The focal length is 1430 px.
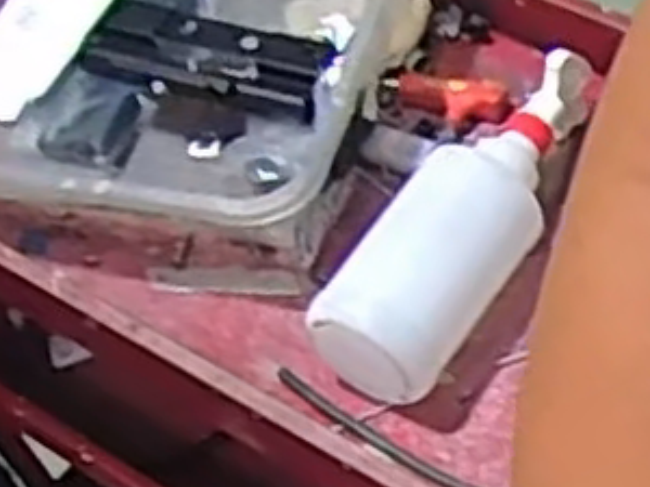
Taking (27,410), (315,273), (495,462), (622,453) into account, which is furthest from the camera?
(27,410)

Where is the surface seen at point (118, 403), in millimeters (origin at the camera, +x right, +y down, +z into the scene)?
(-160, 125, 1131)

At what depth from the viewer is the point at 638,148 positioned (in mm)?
305

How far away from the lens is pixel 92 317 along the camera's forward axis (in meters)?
0.833

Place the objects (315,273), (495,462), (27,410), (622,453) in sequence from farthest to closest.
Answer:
1. (27,410)
2. (315,273)
3. (495,462)
4. (622,453)

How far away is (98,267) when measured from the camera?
0.925m

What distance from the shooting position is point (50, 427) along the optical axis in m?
1.164

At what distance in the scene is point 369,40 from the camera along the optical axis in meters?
0.956

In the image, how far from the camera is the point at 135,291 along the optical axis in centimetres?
89.9

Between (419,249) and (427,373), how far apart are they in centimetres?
6.8

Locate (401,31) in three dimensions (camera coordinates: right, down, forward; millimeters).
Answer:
(52, -140, 963)

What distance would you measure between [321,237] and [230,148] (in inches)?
3.31

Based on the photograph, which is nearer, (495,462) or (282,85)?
(495,462)

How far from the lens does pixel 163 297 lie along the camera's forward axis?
2.933 feet

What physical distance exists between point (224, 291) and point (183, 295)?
0.082ft

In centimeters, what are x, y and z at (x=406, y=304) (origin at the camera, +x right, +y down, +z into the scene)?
(4.3, 3.2, 76.1)

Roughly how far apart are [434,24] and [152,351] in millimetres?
313

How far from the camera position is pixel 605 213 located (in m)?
0.318

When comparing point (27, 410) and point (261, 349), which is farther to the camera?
point (27, 410)

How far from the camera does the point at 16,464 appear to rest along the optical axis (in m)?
1.366

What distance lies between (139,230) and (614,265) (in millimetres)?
642

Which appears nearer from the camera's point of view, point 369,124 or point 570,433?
point 570,433

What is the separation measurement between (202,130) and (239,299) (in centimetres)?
12.2
